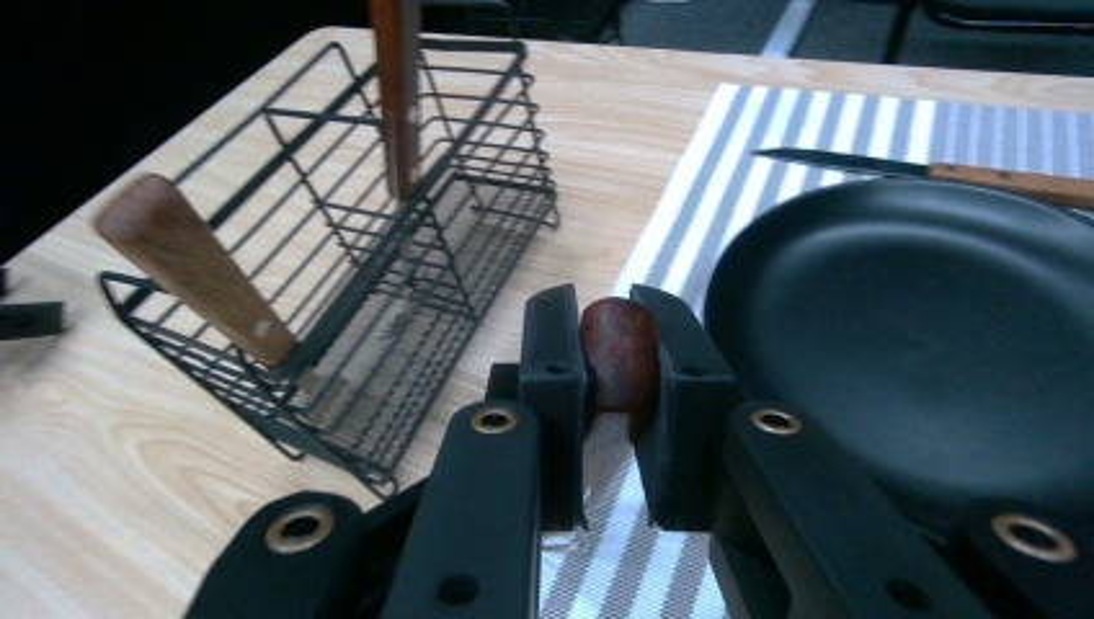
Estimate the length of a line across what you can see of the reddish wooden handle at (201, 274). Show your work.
True size ~ 1.5 cm
Endpoints: (178, 298), (226, 250)
Apparent size = sqrt((226 - 178)**2 + (298 - 250)**2) = 68 px
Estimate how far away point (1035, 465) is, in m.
0.230
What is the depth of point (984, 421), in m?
0.245
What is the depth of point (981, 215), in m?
0.298
